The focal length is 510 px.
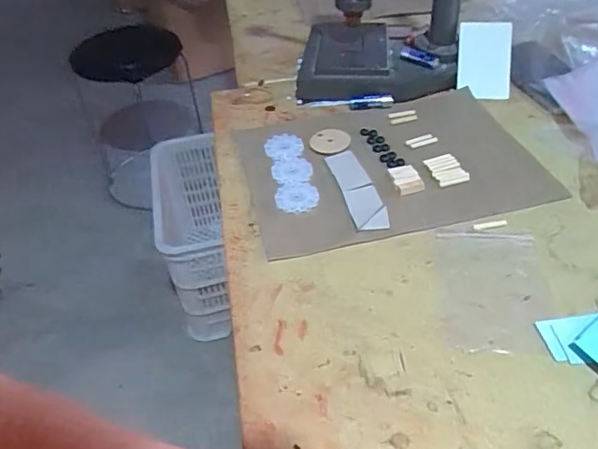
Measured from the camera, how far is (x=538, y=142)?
1.704 feet

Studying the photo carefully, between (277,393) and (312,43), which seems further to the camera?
(312,43)

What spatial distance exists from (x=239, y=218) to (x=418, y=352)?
0.197m

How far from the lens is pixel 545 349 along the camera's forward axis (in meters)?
0.341

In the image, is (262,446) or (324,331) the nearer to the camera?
(262,446)

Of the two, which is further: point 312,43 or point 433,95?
point 312,43

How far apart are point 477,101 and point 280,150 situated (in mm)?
248

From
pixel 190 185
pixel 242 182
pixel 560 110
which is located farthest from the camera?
pixel 190 185

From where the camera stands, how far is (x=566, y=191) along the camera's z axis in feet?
1.511

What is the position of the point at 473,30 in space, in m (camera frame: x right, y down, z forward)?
(0.216, -0.240, 0.610)

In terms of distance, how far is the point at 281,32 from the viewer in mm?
777

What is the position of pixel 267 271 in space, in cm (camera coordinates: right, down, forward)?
(-2.5, 3.7, 40.7)

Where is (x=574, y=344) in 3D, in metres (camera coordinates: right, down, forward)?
(0.186, 0.081, 0.337)

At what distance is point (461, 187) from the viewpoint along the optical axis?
469 mm

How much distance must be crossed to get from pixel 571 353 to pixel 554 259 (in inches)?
3.63

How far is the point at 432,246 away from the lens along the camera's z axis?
0.419 m

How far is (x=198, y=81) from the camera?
7.159ft

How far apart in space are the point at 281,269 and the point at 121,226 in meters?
1.210

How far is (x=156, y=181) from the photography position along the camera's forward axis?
4.634 ft

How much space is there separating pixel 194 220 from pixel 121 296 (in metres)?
0.295

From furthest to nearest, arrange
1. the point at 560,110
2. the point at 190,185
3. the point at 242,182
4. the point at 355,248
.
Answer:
the point at 190,185, the point at 560,110, the point at 242,182, the point at 355,248

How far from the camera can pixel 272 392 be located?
33.0cm

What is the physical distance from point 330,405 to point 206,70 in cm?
201.2
